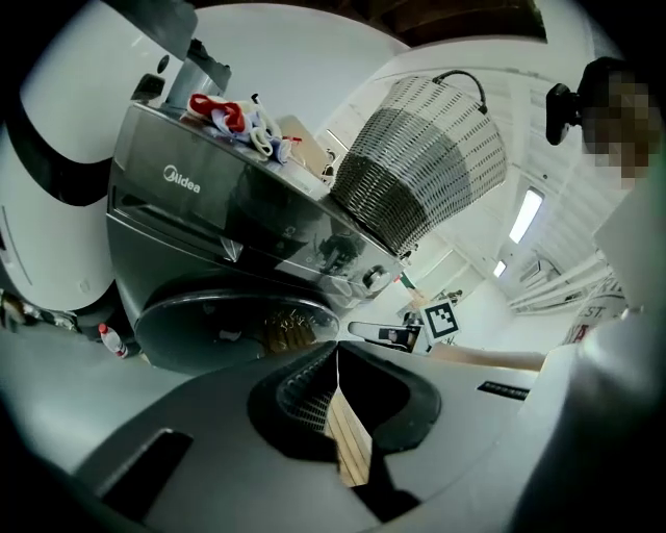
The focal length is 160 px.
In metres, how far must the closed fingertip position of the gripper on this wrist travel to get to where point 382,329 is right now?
0.166

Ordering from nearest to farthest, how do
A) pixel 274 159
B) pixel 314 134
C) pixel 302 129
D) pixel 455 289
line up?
1. pixel 274 159
2. pixel 302 129
3. pixel 314 134
4. pixel 455 289

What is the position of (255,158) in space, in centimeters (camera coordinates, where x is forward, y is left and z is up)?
(15.0, 9.1, 12.2)

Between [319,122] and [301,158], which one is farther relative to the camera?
[319,122]

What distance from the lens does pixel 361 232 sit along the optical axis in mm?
266

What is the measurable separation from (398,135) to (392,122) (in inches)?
1.77

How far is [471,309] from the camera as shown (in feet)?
11.468

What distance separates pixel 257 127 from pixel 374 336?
38.8 cm

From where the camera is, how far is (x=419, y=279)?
17.083ft

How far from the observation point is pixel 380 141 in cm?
31.1

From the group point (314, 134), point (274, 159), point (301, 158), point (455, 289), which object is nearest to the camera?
point (274, 159)

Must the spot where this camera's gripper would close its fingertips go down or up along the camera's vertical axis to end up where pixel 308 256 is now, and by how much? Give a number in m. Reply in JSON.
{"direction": "up", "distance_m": 0.065}

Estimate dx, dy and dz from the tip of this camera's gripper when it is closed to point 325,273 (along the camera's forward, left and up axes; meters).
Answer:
(0.168, 0.024, 0.037)

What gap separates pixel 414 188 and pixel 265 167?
0.319 meters

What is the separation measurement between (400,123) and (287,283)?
1.403ft

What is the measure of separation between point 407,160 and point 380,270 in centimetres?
25.7

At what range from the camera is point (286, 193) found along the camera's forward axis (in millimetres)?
164

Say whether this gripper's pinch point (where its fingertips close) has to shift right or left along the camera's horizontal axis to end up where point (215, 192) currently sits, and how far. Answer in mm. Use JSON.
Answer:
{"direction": "left", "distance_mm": 132}

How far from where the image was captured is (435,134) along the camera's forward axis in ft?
0.811

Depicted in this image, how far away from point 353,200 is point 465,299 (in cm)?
526.5

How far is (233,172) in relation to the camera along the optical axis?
5.07 inches

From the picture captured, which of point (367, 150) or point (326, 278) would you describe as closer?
point (326, 278)

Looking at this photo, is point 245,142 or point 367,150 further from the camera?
point 367,150

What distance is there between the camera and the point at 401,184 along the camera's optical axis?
0.320 metres

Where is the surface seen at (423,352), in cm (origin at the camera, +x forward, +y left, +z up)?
(20.7, -13.9, -13.8)

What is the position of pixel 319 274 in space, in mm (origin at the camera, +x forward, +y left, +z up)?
(275, 25, -18)

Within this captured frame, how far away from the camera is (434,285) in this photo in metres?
4.714
